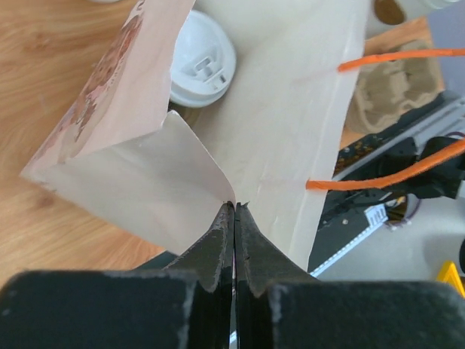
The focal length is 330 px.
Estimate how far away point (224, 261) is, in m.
0.084
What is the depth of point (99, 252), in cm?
37.4
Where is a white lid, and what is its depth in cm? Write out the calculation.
Position in the image: (204, 58)
Endpoints: (195, 107), (212, 19)
Size in the image = sqrt((212 - 195)^2 + (107 - 19)^2) = 90 px
Actual size: about 8.3 cm
Depth = focal length * actual size / size in the image = 330 * 8.3 / 90 = 30.4 cm
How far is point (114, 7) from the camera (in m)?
0.381
